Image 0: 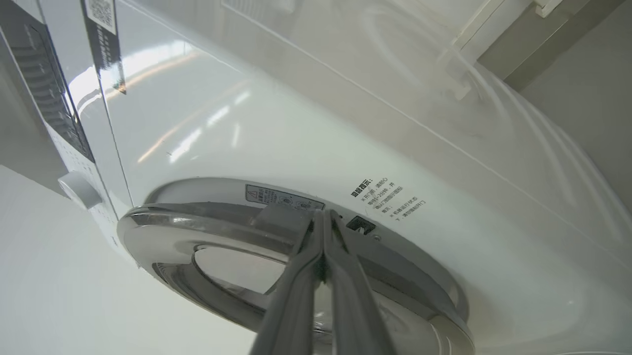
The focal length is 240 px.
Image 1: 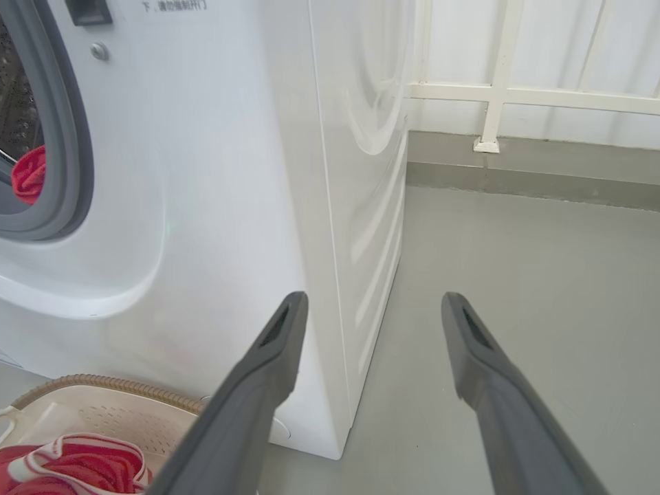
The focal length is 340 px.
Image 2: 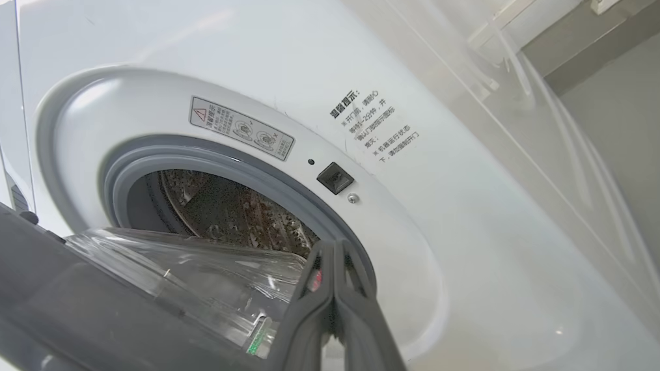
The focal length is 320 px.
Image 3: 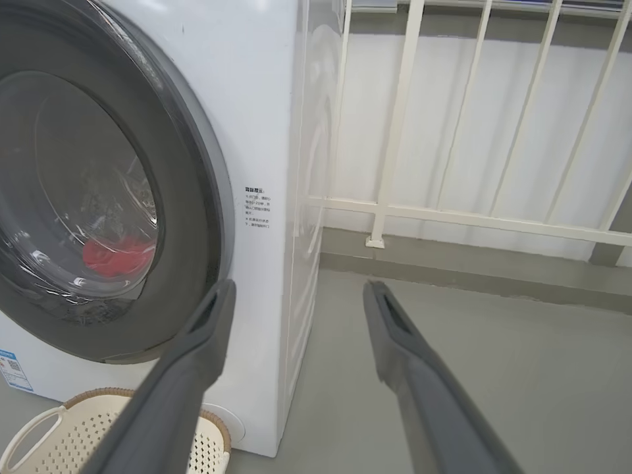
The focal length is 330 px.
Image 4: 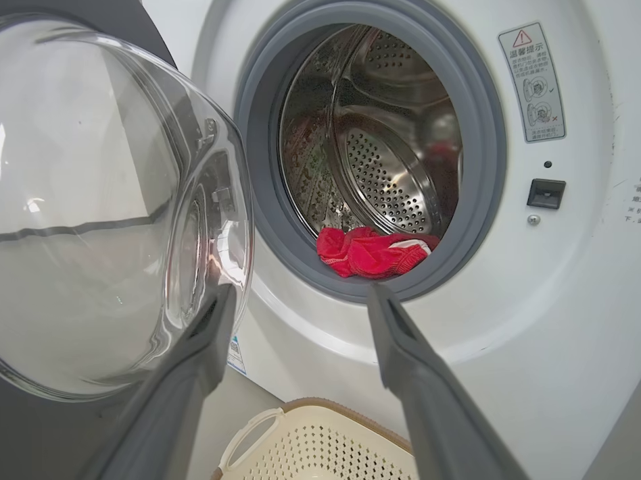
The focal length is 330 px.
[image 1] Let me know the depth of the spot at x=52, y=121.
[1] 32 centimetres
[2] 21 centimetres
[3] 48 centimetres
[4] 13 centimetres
2
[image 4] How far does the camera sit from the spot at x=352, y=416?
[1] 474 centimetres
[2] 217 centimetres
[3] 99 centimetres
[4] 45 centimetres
4
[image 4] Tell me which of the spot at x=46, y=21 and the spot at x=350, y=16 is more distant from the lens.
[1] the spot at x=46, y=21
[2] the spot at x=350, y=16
2
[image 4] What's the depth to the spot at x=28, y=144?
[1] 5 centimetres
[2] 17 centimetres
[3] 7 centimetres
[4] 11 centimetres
2
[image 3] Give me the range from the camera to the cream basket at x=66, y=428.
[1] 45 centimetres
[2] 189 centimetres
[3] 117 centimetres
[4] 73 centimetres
1
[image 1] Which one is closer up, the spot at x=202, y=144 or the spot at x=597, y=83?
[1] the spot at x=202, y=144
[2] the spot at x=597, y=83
1
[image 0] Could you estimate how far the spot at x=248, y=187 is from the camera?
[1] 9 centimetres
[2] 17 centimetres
2
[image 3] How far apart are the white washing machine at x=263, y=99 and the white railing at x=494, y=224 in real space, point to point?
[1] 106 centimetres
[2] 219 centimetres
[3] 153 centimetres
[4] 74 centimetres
1
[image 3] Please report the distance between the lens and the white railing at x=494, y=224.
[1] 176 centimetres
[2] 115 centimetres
2
